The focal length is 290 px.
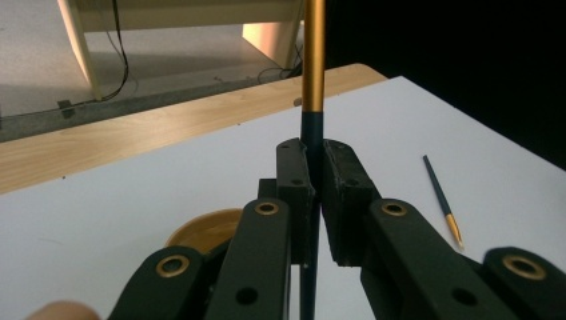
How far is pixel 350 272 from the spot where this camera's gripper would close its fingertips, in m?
0.189

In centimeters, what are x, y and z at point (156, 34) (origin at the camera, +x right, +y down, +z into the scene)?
(-91.4, -91.7, 209.6)

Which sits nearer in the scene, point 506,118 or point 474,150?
point 474,150

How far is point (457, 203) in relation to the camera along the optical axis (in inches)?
13.99

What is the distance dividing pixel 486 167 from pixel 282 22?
160.9cm

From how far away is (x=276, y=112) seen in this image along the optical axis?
16.70 inches

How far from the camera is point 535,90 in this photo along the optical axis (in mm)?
833

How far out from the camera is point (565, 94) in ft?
2.573

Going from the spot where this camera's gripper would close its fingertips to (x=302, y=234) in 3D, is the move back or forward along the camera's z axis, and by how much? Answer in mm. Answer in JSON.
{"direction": "back", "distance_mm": 35}

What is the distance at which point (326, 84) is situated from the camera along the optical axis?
1.835 ft

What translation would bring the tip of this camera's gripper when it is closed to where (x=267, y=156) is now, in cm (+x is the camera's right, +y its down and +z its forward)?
(-2.8, -0.6, 24.2)

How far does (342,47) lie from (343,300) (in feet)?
4.591

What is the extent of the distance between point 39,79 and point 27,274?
5.742 ft

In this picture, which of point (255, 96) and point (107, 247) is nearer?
point (107, 247)

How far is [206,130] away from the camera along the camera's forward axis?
1.309 ft

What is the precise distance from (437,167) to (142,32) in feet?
7.470

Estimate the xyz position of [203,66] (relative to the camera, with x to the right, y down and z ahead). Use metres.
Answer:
(-0.515, -0.613, 1.887)

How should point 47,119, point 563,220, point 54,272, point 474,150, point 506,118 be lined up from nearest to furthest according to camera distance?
point 54,272 < point 563,220 < point 474,150 < point 506,118 < point 47,119

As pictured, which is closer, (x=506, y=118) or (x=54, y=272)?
(x=54, y=272)

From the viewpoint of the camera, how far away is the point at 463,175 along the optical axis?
1.307ft

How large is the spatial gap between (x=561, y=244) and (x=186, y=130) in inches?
18.89

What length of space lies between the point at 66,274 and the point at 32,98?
1610 millimetres

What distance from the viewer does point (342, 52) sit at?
4.781ft

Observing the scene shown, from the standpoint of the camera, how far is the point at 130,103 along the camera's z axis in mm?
1482

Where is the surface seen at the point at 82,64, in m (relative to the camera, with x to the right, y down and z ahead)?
(-1.036, -0.493, 1.485)

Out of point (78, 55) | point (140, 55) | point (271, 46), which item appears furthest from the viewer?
point (271, 46)

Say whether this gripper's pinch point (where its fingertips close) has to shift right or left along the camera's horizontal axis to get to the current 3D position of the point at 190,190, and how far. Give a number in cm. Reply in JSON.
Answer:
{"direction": "left", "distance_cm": 10.4}
